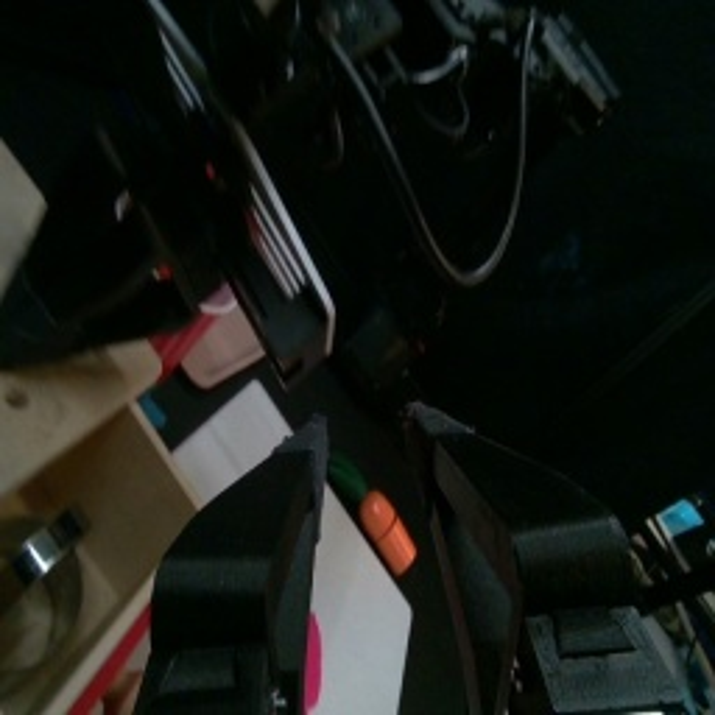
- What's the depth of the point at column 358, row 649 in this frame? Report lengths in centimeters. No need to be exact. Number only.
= 37
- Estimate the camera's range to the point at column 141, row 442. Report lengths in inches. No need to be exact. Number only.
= 9
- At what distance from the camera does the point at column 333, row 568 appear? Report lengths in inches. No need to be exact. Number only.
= 15
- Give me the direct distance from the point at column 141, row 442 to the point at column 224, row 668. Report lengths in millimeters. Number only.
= 185
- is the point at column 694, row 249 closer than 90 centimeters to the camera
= Yes.
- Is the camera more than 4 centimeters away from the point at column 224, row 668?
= Yes.
